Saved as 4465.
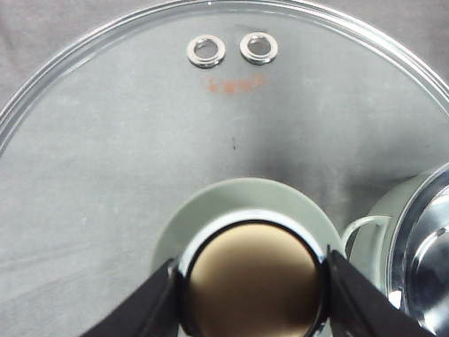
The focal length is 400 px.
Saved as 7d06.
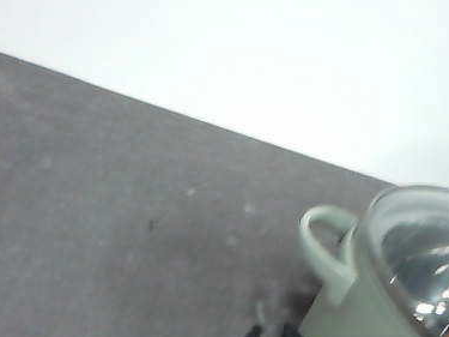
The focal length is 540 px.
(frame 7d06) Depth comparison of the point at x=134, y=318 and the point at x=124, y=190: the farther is the point at x=124, y=190.
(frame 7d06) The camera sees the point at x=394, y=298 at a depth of 10 inches.
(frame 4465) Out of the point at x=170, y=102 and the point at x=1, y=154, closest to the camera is the point at x=1, y=154.
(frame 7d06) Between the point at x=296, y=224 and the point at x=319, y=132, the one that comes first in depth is the point at x=296, y=224.
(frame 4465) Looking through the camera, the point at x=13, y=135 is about 7 inches away.
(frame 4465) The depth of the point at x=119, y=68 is 21 inches.
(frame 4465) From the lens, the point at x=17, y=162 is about 20 inches away.
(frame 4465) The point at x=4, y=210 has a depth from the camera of 19 inches.
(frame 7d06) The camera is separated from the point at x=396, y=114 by 30 inches.
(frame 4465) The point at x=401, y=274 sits 12 inches from the camera.
